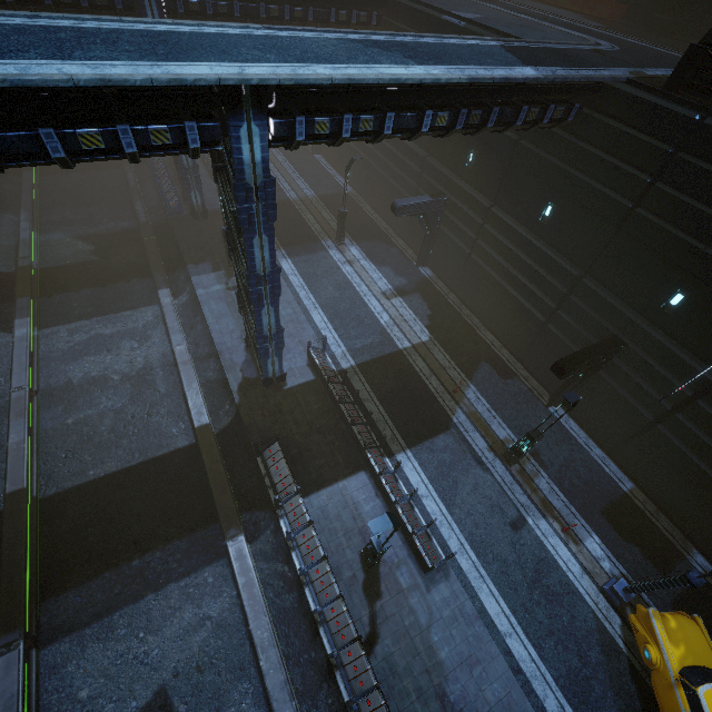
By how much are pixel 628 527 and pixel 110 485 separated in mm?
21233

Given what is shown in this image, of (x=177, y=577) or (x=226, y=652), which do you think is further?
(x=177, y=577)

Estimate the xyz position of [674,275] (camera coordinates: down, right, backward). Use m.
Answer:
(-2.85, 11.26, -12.58)

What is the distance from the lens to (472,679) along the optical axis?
1110 cm

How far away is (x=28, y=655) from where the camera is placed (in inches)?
429

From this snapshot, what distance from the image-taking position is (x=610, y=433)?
16453 millimetres

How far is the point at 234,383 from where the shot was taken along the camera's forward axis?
1683 centimetres

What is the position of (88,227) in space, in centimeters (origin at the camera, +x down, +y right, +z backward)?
(-887, -1846, -2456)

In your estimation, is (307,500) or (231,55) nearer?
(231,55)

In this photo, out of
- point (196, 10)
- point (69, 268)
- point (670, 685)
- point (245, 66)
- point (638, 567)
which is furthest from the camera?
point (69, 268)

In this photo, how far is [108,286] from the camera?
69.9ft

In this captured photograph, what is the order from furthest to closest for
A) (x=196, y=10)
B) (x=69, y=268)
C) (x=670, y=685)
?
(x=69, y=268)
(x=196, y=10)
(x=670, y=685)

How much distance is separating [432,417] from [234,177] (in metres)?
12.7

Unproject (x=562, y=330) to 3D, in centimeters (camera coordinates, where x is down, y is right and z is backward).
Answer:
(-118, 976, -1683)

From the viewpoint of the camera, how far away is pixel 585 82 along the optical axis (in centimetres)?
1241

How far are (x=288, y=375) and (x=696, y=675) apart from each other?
17205 millimetres

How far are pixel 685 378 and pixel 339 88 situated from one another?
15.1 m

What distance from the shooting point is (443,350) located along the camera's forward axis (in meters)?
19.7

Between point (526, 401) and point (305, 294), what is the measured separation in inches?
534

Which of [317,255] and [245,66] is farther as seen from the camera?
[317,255]

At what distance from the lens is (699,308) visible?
12250 mm

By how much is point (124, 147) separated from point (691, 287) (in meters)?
17.3

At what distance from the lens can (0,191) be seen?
24.8m
